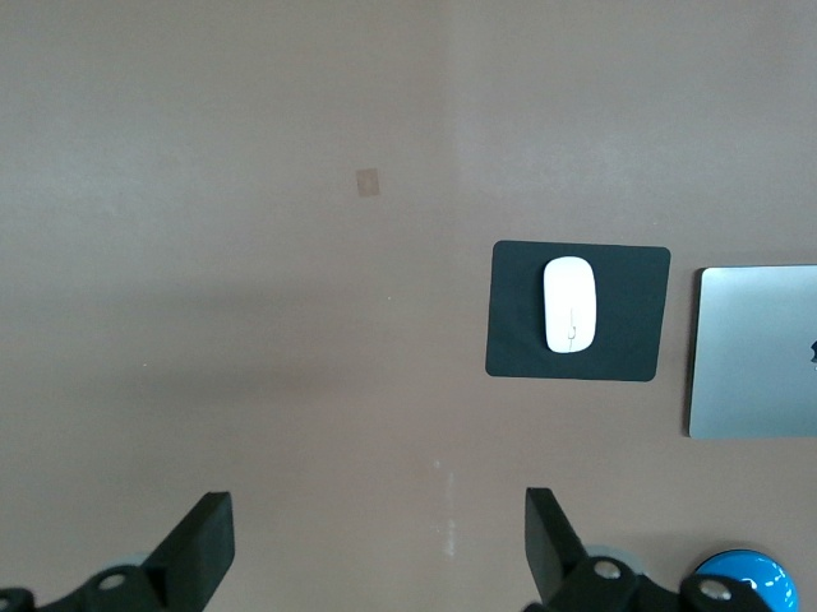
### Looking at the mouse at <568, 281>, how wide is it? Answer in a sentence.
From the image, the width of the mouse at <568, 281> is estimated at 5.9 centimeters.

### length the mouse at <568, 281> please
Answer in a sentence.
The length of the mouse at <568, 281> is about 11.2 centimeters.

